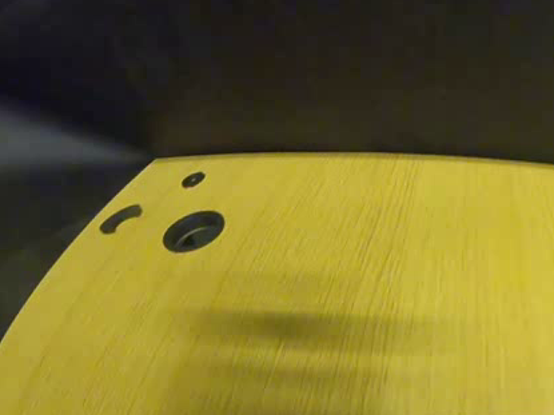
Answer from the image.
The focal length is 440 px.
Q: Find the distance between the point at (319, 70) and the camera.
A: 35.2 cm
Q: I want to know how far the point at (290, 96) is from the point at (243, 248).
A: 15.9 cm
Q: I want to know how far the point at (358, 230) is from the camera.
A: 31.9 cm
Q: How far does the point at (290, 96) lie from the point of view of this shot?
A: 38.4 cm
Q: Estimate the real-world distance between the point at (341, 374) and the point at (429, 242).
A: 12.9 cm
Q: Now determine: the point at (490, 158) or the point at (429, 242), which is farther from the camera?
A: the point at (490, 158)
